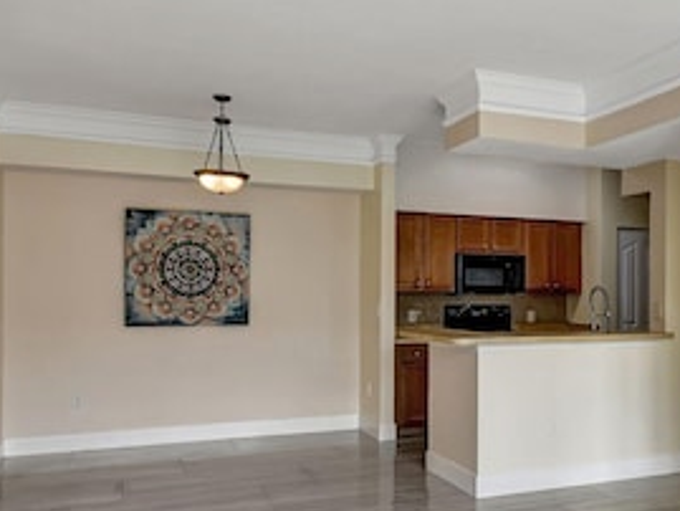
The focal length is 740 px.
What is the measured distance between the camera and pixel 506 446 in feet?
14.9

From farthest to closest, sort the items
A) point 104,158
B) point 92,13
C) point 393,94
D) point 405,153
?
point 405,153, point 104,158, point 393,94, point 92,13

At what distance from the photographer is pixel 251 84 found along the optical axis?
5031 mm

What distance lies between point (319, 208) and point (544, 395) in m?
3.06

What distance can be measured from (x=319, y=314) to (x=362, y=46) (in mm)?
3255

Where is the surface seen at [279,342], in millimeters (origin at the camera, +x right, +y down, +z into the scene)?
(-489, 789, 6798)

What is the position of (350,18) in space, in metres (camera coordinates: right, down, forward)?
(0.08, -1.17, 3.73)

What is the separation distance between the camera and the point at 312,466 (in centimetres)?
550

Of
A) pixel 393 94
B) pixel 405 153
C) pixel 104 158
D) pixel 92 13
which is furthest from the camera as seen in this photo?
pixel 405 153

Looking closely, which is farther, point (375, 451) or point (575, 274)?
point (575, 274)

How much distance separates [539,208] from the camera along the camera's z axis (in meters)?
7.59

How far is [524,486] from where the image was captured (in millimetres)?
4557

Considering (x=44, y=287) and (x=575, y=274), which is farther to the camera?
(x=575, y=274)

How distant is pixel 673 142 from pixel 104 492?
170 inches

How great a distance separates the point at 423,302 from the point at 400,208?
1015 mm

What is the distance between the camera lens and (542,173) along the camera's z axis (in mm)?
7609

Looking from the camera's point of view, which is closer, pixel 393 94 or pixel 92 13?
pixel 92 13

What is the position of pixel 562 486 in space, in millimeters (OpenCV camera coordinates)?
(1467, 1520, 4608)

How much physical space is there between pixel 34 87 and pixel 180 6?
2.07 meters

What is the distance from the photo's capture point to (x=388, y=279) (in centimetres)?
648

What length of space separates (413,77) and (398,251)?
8.80 feet

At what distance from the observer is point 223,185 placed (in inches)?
213

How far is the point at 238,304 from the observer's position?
667 centimetres
